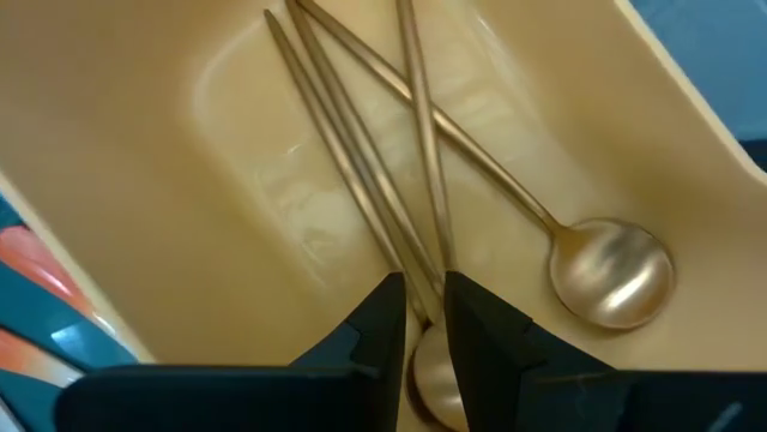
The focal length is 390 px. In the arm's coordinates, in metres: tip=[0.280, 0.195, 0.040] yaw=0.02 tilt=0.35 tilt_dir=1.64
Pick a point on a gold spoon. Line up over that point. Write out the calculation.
Gold spoon: pixel (438, 378)
Spot straight below the gripper: (416, 270)
Offset right in the picture ≈ 0.007 m
Offset up in the picture ≈ -0.036 m
Picture right, in the arm's axes = (cos(yaw), sin(yaw)) = (cos(0.02), sin(0.02)) = (1.000, 0.020)
Picture up, in the arm's axes = (-sin(yaw), cos(yaw)) = (-0.020, 1.000)
Move = offset right × picture right + offset up × picture up = 0.007 × (1.000, 0.020) + (-0.036) × (-0.020, 1.000) = (0.008, -0.036) m
Goal = tip + move = (0.280, 0.195) + (0.008, -0.036) = (0.288, 0.159) m
Length of the move = √(0.008² + (-0.036)²) = 0.037 m
Lined up to begin with (within 0.02 m)? 0.037 ≥ 0.02, so no
